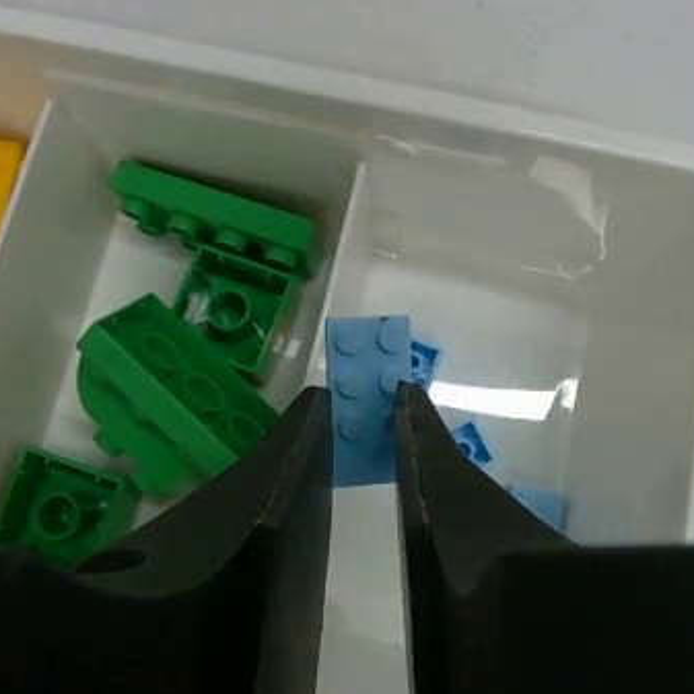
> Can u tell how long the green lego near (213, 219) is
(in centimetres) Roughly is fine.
7cm.
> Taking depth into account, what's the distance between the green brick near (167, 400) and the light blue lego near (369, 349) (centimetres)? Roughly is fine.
8cm.
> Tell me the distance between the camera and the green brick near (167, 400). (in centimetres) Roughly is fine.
21cm.
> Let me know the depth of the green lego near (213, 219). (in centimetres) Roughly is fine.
24cm.
